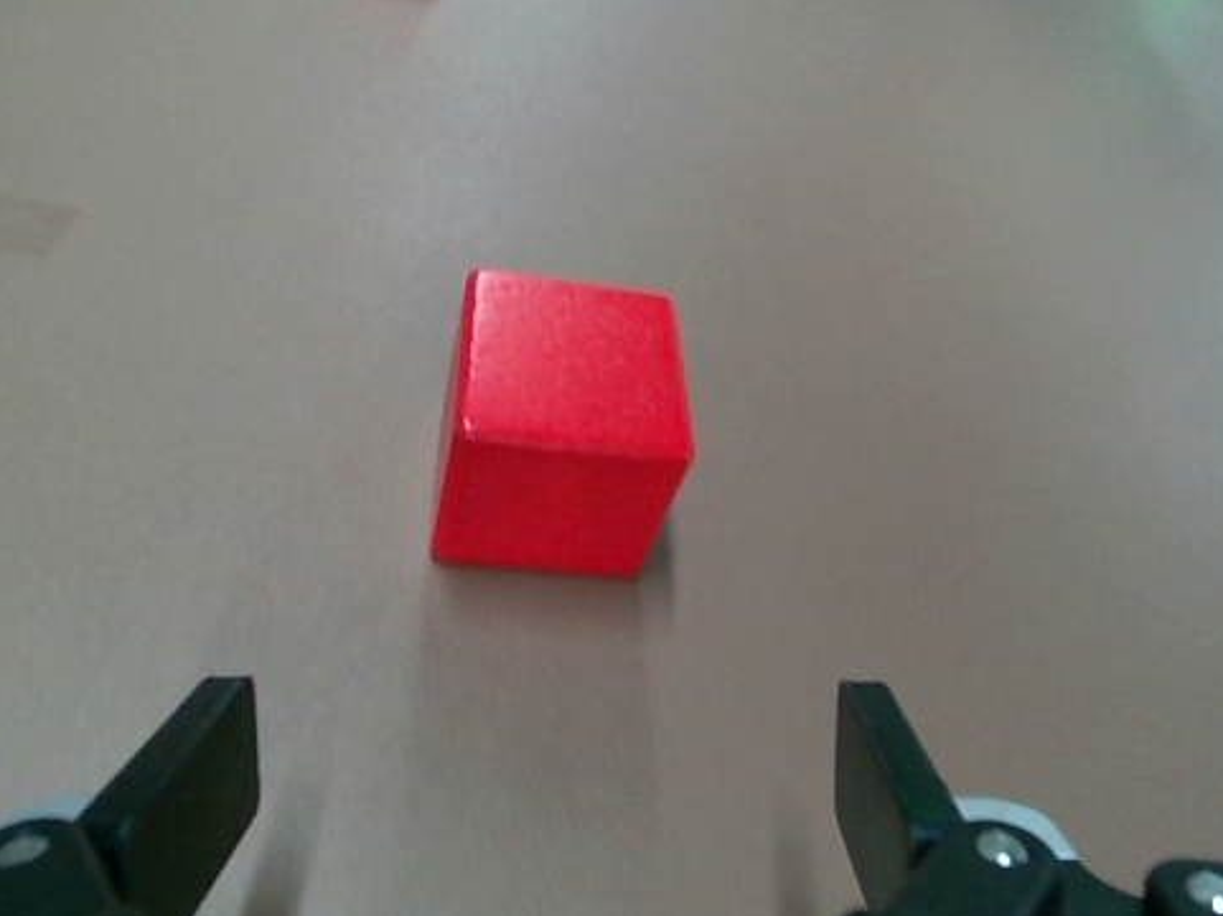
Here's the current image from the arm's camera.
Q: In the real world, how wide is the red block at (565,454)?
A: Approximately 5.1 cm
Q: What distance is the red block at (565,454) from the camera at?
A: Approximately 20.1 cm
